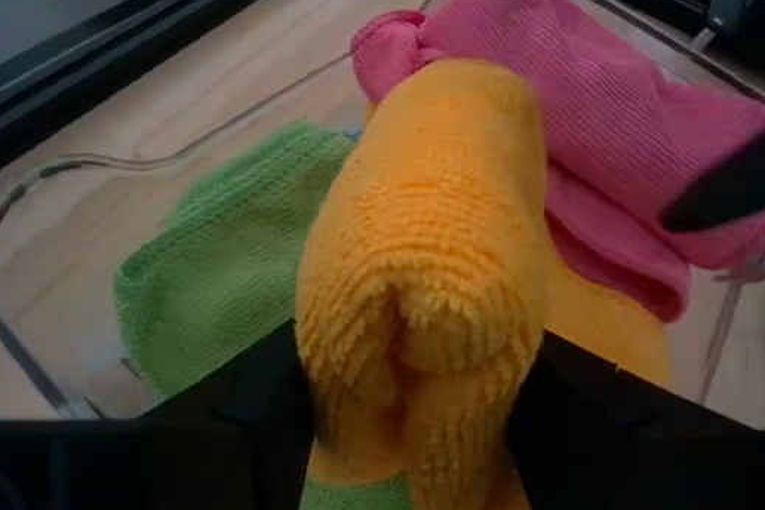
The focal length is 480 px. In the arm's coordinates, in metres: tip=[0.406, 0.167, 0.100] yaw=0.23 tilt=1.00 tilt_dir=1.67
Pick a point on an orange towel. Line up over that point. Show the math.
Orange towel: at (436, 283)
Spot straight below the gripper: (414, 334)
Offset right in the image ~ -0.009 m (as if seen from straight overhead; perspective puts the point's pixel right of the landing spot)
Offset up in the image ~ -0.013 m (as if seen from straight overhead; perspective puts the point's pixel above the landing spot)
Image right, in the arm's axes = (cos(yaw), sin(yaw)) = (cos(0.23), sin(0.23)) = (0.974, 0.228)
Image up, in the arm's axes = (-sin(yaw), cos(yaw)) = (-0.228, 0.974)
Move = offset right * image right + offset up * image up = -0.009 * (0.974, 0.228) + (-0.013) * (-0.228, 0.974) = (-0.006, -0.015) m
New position = tip + move = (0.406, 0.167) + (-0.006, -0.015) = (0.400, 0.152) m
Length of the move = sqrt((-0.006)**2 + (-0.015)**2) = 0.016 m
Lined up before the move (within 0.02 m)? 0.016 < 0.02, so yes
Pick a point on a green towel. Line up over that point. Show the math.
Green towel: at (206, 280)
Spot straight below the gripper: (414, 334)
Offset right in the image ~ -0.055 m
Offset up in the image ~ 0.031 m
Image right, in the arm's axes = (cos(yaw), sin(yaw)) = (cos(0.23), sin(0.23)) = (0.974, 0.228)
Image up, in the arm's axes = (-sin(yaw), cos(yaw)) = (-0.228, 0.974)
Move = offset right * image right + offset up * image up = -0.055 * (0.974, 0.228) + 0.031 * (-0.228, 0.974) = (-0.061, 0.018) m
New position = tip + move = (0.406, 0.167) + (-0.061, 0.018) = (0.345, 0.185) m
Length of the move = sqrt((-0.061)**2 + 0.018**2) = 0.064 m
Lined up before the move (within 0.02 m)? 0.064 >= 0.02, so no
